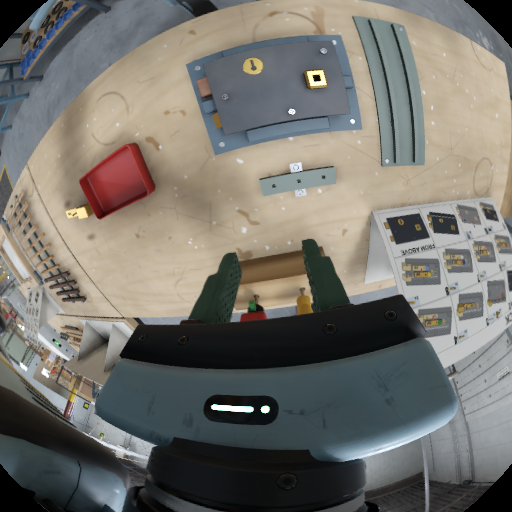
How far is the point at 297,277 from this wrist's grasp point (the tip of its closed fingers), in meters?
0.189

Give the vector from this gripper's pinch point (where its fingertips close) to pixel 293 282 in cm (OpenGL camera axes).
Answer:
(5.3, -4.5, -18.3)

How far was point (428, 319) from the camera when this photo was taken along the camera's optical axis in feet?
0.720

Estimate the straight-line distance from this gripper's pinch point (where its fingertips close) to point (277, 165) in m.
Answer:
0.194

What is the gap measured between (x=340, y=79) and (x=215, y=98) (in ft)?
0.533

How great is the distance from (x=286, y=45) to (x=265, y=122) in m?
0.116

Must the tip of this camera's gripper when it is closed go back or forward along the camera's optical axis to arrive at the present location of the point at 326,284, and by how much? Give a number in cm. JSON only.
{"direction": "back", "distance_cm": 6.1}

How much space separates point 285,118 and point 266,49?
10.2cm

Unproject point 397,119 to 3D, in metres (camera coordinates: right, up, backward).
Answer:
(0.221, 0.213, -0.202)

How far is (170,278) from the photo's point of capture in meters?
0.447

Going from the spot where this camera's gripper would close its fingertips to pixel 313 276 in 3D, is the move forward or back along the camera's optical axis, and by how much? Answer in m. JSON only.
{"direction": "back", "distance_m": 0.051}

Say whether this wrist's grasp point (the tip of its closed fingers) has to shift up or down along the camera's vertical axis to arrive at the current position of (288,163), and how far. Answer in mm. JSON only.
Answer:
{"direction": "up", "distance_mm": 143}

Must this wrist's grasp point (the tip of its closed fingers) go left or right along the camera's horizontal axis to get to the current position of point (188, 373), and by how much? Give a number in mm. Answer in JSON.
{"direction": "left", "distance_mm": 32}

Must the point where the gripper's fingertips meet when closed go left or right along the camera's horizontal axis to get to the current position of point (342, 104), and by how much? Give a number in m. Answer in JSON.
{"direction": "right", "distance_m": 0.100}

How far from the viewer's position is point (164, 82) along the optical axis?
7.82 inches

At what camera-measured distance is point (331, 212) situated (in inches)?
12.85

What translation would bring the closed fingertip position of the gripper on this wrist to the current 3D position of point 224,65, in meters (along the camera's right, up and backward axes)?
(-0.050, 0.237, -0.011)

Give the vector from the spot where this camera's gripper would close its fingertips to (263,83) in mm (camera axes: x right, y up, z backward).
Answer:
(-2, 213, -27)

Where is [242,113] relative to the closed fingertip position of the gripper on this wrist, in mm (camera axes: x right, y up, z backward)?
(-28, 180, -53)

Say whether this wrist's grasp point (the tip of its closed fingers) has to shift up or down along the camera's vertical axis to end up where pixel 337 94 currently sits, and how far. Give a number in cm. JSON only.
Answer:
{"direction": "up", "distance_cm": 20.6}
